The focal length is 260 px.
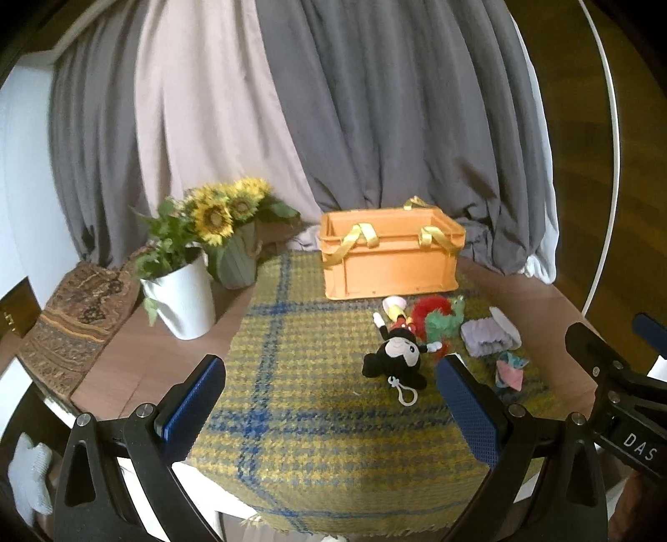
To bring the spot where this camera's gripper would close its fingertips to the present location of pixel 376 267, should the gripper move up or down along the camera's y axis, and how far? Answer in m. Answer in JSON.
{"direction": "up", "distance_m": 0.065}

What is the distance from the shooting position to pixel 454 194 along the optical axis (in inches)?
24.59

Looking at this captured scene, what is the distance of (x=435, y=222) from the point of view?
0.58 metres

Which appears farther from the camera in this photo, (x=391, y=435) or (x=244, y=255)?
(x=244, y=255)

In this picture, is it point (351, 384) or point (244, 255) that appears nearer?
point (351, 384)

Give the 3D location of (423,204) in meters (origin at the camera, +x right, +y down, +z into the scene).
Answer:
(0.234, -0.200, 0.596)

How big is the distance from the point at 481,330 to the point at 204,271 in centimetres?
50.1

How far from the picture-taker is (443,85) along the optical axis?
44.0 cm

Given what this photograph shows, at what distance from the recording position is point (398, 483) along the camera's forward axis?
0.682ft

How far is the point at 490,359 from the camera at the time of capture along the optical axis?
0.34 meters

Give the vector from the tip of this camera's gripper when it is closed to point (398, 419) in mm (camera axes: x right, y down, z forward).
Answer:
(86, 136, 152)

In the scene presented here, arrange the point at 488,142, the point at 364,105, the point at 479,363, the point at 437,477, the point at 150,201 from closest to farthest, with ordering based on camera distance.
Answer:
the point at 437,477 < the point at 479,363 < the point at 488,142 < the point at 364,105 < the point at 150,201

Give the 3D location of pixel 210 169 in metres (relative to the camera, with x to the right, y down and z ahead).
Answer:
(-0.326, -0.308, 0.595)

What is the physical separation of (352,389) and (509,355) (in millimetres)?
236

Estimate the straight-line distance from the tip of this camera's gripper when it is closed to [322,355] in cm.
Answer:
28.1

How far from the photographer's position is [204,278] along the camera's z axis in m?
0.46

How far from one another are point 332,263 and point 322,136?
33.8 centimetres

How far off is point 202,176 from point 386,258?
530mm

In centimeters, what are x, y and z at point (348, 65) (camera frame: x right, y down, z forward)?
(4.4, -53.0, 45.7)

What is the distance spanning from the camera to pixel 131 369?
0.38m

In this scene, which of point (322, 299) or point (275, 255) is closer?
point (322, 299)

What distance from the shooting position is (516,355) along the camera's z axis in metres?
0.33

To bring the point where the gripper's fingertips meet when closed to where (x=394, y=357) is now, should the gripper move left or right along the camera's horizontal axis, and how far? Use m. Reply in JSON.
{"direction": "right", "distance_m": 0.084}

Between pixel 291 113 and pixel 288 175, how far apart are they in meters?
0.18

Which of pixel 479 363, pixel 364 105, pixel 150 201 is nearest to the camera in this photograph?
pixel 479 363

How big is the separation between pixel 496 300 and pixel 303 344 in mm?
419

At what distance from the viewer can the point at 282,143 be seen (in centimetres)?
63.9
